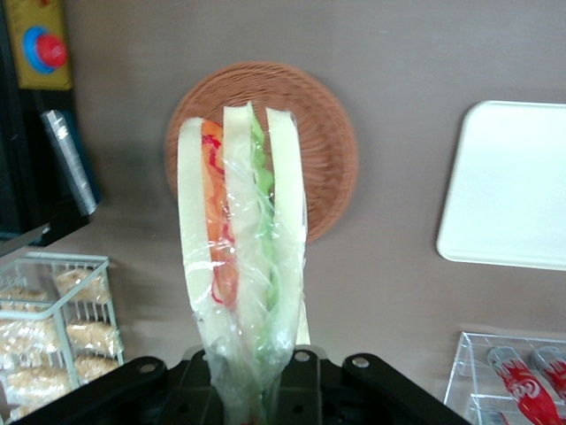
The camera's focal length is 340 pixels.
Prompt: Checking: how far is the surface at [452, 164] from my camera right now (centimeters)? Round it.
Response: 54 cm

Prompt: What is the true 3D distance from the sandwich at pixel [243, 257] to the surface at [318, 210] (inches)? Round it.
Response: 17 in

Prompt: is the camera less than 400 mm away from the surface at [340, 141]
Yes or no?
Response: No

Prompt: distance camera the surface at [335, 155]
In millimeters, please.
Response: 530 mm

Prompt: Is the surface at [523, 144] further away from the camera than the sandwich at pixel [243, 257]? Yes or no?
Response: Yes

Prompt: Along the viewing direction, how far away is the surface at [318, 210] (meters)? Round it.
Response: 0.56 m

